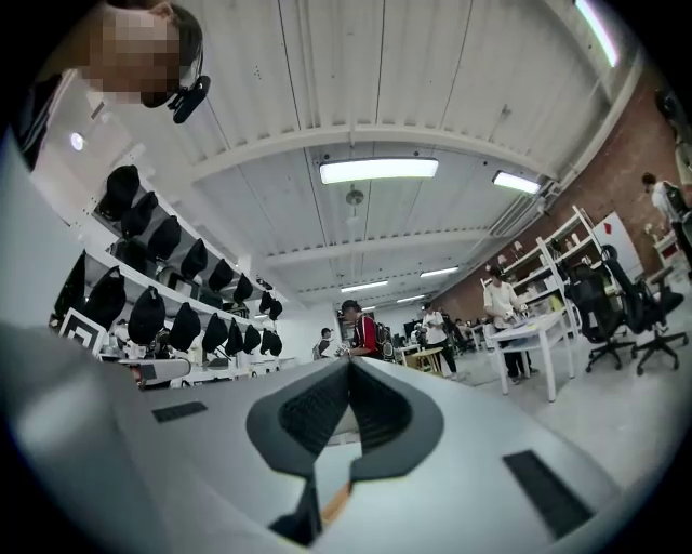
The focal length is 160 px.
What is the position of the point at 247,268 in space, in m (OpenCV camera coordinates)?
(-1.557, -0.139, 2.226)

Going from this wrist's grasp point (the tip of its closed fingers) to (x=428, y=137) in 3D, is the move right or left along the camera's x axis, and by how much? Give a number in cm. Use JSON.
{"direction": "right", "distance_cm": 76.2}

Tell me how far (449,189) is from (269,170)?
7.919ft

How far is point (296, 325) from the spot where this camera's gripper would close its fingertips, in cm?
500.9

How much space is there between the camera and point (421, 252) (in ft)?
11.80

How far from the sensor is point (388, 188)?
1.97m

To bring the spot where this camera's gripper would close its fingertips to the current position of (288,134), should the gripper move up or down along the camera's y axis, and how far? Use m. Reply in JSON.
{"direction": "up", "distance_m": 1.336}

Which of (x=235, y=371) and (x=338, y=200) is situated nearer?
(x=235, y=371)

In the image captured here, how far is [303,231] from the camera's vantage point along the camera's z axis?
96.21 inches

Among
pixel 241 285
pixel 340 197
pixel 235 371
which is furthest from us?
pixel 340 197

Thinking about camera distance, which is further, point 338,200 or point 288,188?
point 338,200

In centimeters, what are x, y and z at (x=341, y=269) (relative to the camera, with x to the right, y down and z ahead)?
(-21.0, -18.9, 380.0)

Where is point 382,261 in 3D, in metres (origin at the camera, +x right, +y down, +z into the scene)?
(0.736, -0.384, 3.685)

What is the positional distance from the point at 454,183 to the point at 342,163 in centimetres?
177.0

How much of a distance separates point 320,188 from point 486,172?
2411 mm

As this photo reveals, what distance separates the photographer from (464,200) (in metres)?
2.27

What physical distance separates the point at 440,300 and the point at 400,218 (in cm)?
337.2

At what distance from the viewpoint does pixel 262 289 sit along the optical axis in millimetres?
1638

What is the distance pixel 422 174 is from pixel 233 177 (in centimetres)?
201.0

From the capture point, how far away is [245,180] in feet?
4.81

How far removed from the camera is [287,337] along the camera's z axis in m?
4.52

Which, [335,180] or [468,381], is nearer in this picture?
[335,180]

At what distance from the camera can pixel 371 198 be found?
6.823 ft

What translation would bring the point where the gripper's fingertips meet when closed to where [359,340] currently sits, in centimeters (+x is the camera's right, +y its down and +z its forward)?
(10.6, 60.3, 154.8)

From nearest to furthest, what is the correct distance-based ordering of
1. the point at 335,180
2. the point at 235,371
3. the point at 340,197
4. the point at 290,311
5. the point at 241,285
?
1. the point at 235,371
2. the point at 241,285
3. the point at 335,180
4. the point at 340,197
5. the point at 290,311

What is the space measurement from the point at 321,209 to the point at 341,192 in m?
0.37

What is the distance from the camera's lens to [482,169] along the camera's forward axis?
5.538ft
